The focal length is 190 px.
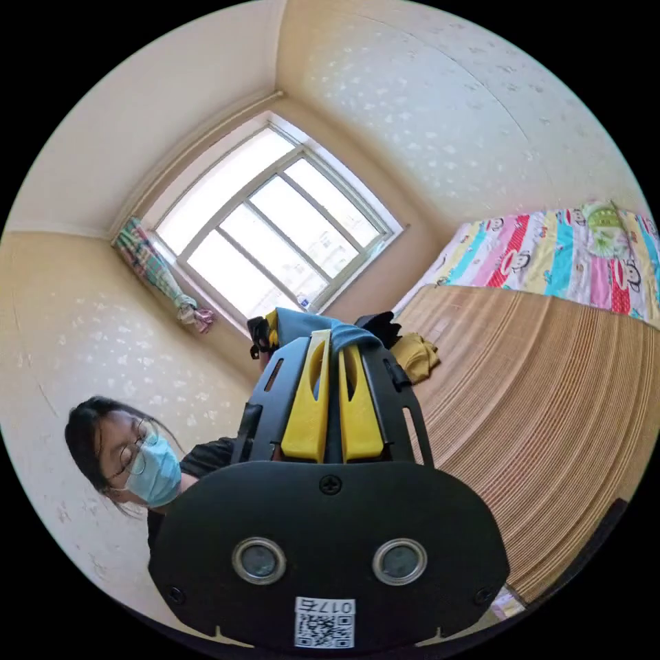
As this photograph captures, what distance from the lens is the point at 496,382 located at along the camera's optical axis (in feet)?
1.483

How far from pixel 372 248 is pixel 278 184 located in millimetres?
1107

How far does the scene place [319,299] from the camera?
166.6 cm

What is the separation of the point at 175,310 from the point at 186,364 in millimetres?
523

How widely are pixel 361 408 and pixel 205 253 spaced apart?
1995 mm

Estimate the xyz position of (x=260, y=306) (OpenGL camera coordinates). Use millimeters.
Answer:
(-633, 288, -1643)

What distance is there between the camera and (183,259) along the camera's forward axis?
4.640ft

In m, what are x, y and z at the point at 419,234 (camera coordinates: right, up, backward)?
(0.825, 0.961, -1.531)

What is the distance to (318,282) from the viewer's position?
1691mm

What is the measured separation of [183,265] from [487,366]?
2.237 metres

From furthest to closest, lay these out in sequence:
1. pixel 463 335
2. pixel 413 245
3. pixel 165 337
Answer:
pixel 413 245 > pixel 165 337 > pixel 463 335

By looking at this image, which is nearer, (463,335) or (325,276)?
(463,335)

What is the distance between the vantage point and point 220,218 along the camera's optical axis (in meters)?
1.420

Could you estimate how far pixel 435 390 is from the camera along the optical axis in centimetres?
62.8

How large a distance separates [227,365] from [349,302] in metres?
1.161

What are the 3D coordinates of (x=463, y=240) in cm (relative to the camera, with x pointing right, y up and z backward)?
(93.4, 68.4, -106.5)

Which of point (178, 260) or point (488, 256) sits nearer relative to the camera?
point (488, 256)

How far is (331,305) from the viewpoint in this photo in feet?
5.142

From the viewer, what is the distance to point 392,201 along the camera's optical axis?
144.6 cm

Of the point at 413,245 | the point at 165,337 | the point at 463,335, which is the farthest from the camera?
the point at 413,245

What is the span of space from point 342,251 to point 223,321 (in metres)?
1.216

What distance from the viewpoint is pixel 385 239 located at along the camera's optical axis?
1618mm

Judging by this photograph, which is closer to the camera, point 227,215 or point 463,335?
point 463,335
